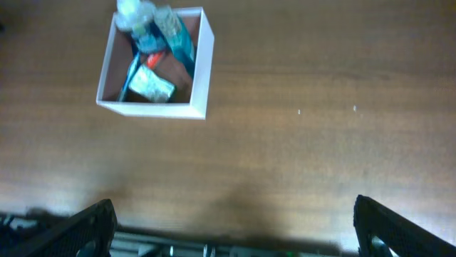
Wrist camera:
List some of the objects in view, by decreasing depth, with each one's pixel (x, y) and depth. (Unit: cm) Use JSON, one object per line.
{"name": "blue pen", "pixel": [135, 65], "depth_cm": 51.7}
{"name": "white box", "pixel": [118, 56], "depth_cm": 48.9}
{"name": "clear plastic bottle", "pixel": [135, 18], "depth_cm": 41.0}
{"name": "clear plastic bottle", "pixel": [177, 37], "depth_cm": 37.6}

